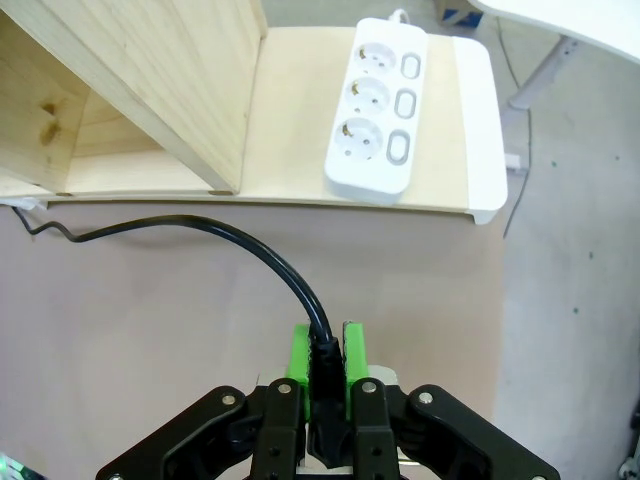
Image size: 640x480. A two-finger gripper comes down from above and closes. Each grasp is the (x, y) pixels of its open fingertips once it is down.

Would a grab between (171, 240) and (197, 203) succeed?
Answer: Yes

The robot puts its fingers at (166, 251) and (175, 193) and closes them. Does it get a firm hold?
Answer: Yes

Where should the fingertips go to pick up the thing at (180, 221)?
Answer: [[194, 251], [206, 201]]

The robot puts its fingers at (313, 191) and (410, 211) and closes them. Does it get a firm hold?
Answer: No

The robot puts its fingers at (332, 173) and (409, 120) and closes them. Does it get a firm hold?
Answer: No

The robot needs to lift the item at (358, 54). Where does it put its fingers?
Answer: [[331, 101], [425, 120]]

